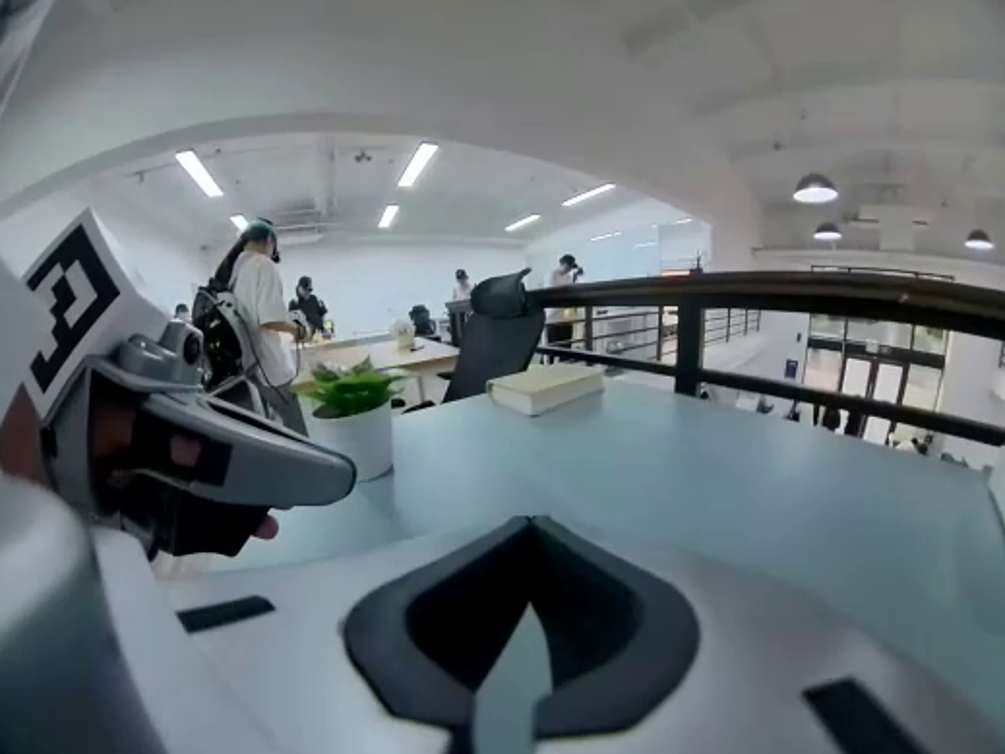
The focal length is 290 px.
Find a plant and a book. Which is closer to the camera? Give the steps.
Plant: at (361, 388), depth ≈ 32.8 cm
Book: at (543, 388), depth ≈ 54.5 cm
Comparison: 32.8 < 54.5
Closer: plant
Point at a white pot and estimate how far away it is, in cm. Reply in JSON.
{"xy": [361, 437], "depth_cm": 32.8}
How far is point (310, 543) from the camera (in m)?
0.234
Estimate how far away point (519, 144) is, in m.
1.877
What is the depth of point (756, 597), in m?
0.156
